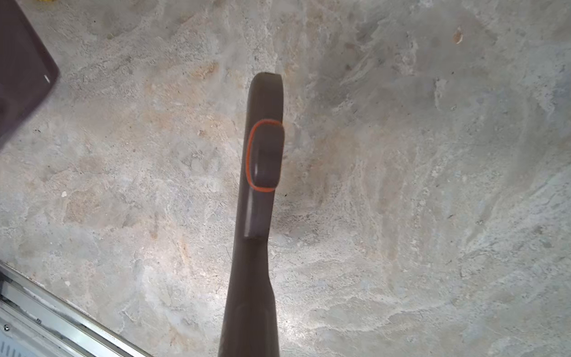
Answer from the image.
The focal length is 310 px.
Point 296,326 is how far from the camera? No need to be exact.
31 cm.
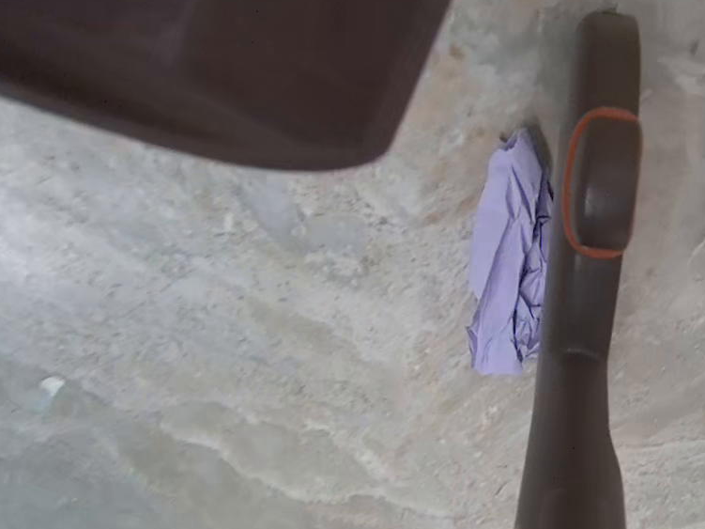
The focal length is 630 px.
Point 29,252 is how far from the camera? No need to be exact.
23 cm.
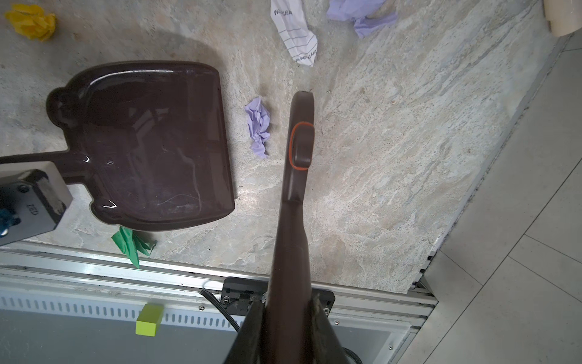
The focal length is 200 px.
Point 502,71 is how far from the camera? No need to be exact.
25 cm.
